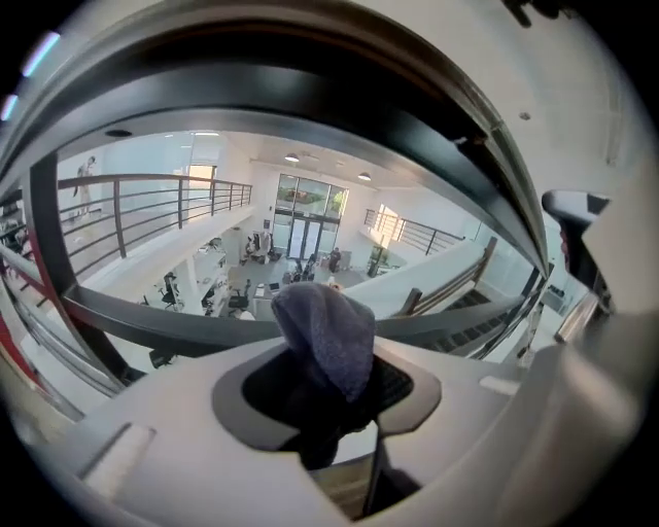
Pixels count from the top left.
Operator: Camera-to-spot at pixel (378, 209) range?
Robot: about 6.29 m
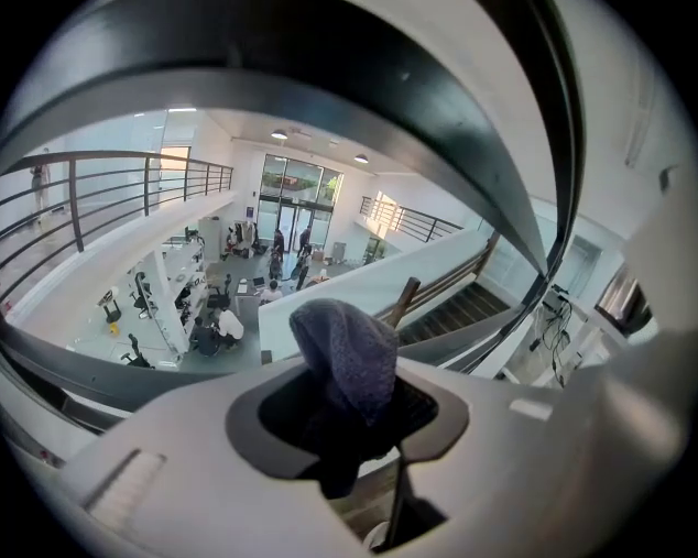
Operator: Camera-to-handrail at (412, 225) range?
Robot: about 4.49 m
